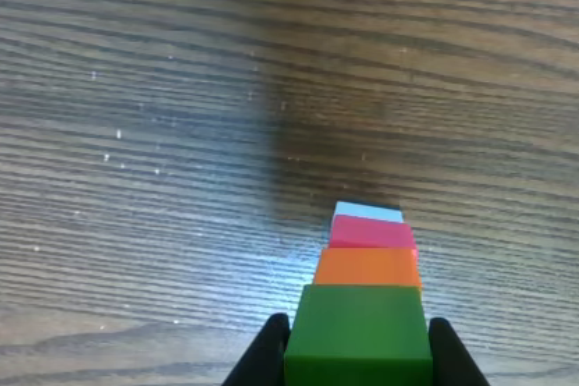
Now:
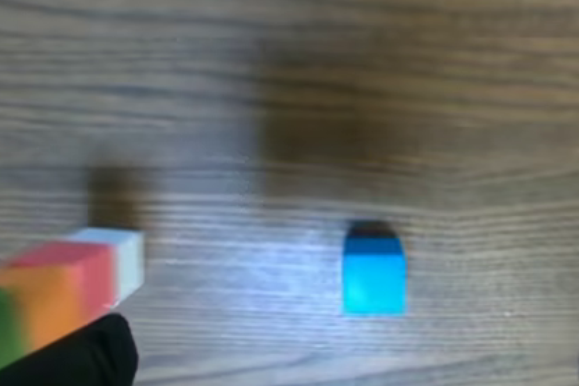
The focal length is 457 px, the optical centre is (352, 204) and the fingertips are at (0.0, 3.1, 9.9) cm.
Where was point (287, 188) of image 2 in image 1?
out of view
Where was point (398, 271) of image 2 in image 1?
out of view
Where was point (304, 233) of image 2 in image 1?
out of view
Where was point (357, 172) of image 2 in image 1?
out of view
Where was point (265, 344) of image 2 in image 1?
[515, 350]
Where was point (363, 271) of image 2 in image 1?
out of view
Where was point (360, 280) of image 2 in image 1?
out of view
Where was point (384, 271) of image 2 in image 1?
out of view
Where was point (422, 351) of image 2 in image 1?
out of view
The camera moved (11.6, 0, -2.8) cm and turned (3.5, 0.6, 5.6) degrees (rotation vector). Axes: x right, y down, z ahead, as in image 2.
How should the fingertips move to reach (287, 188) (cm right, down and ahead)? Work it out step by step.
Match in image 1: out of view, so can't triangulate
Depth ≈ 20.6 cm
Right of the camera = (x − centre x) × depth ÷ focal length = (287 − 352) × 20.6 ÷ 457 = -2.9 cm
Down from the camera = (y − centre y) × depth ÷ focal length = (188 − 204) × 20.6 ÷ 457 = -0.7 cm
From the fingertips = (right, down, depth) − fingertips = (-2.9, -0.7, 20.6) − (0.0, 3.1, 9.9) = (-2.9, -3.8, 10.7) cm
Between the fingers? no
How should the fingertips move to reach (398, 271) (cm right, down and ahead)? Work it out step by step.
Match in image 1: out of view, so can't triangulate
Depth ≈ 18.5 cm
Right of the camera = (x − centre x) × depth ÷ focal length = (398 − 352) × 18.5 ÷ 457 = 1.9 cm
Down from the camera = (y − centre y) × depth ÷ focal length = (271 − 204) × 18.5 ÷ 457 = 2.7 cm
From the fingertips = (right, down, depth) − fingertips = (1.9, 2.7, 18.5) − (0.0, 3.1, 9.9) = (1.9, -0.4, 8.6) cm
Between the fingers? no
